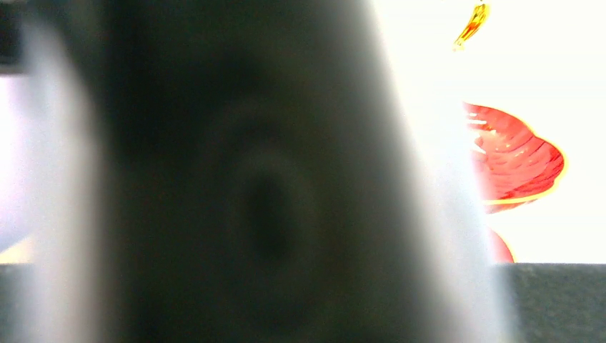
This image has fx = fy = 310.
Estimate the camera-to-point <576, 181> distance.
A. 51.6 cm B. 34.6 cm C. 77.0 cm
B
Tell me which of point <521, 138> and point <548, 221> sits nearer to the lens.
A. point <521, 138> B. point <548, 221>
A
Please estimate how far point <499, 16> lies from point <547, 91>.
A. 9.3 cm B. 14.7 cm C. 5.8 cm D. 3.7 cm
A
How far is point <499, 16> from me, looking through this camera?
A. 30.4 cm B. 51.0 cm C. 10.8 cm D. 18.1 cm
A
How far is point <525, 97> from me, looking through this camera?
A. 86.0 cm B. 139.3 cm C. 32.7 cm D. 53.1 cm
C
